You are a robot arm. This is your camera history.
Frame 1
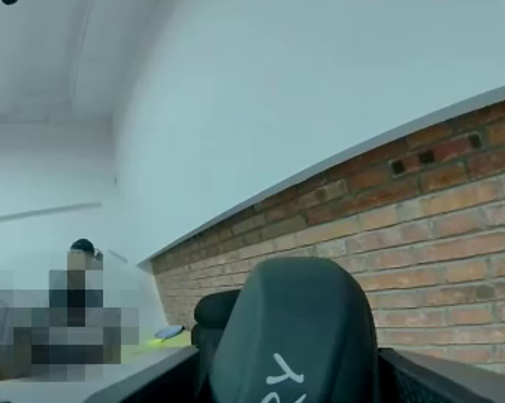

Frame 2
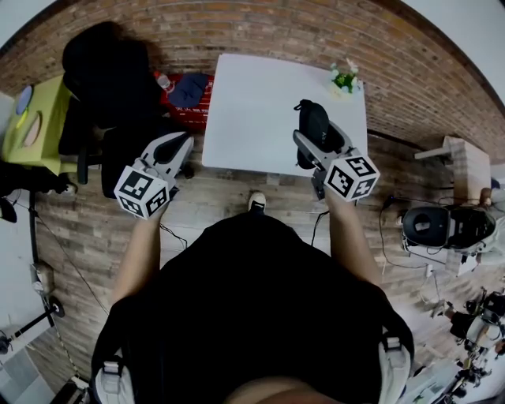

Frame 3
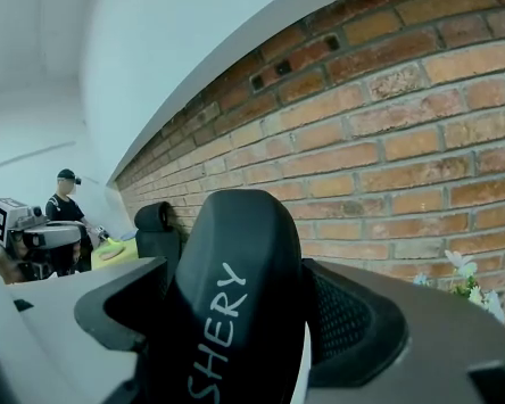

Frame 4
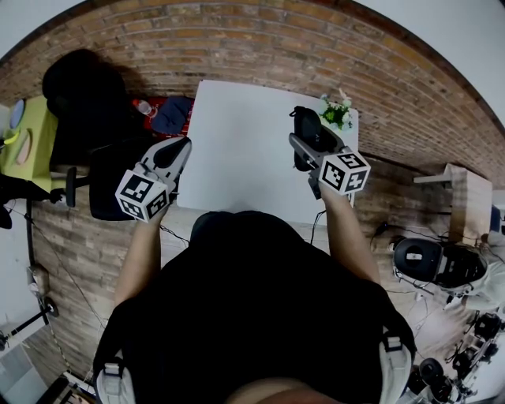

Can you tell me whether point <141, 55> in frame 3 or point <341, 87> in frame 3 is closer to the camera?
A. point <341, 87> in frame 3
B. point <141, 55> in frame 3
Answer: A
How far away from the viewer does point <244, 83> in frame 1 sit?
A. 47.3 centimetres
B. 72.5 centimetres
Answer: B
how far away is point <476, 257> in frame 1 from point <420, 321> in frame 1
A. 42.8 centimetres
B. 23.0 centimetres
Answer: B
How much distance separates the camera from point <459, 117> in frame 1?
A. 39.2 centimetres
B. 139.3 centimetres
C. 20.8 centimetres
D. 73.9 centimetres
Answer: A
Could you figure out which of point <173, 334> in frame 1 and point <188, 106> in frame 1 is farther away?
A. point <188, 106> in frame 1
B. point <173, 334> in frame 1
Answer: B
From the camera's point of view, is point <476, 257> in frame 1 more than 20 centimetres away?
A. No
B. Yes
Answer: B
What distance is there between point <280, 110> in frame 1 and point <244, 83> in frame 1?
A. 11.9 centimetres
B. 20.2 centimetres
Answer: B
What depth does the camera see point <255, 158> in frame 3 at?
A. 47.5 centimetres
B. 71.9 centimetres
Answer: A
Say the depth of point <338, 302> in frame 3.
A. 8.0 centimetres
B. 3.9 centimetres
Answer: A
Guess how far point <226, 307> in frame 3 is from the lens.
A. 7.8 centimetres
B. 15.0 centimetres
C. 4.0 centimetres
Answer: A
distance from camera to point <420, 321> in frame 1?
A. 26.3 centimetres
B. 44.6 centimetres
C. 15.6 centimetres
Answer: B
